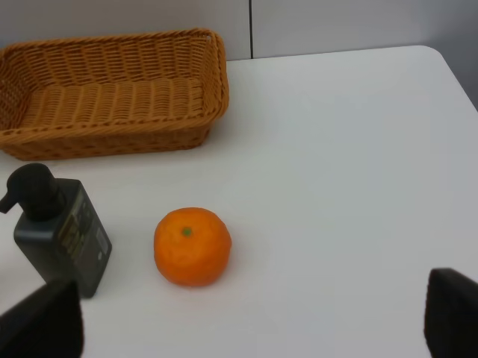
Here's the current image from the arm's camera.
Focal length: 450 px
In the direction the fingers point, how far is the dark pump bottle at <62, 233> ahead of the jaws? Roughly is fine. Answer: Still 9 in.
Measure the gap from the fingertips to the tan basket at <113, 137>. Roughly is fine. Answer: Close to 17 in.
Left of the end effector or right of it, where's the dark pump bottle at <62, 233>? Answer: Left, as far as I can tell.
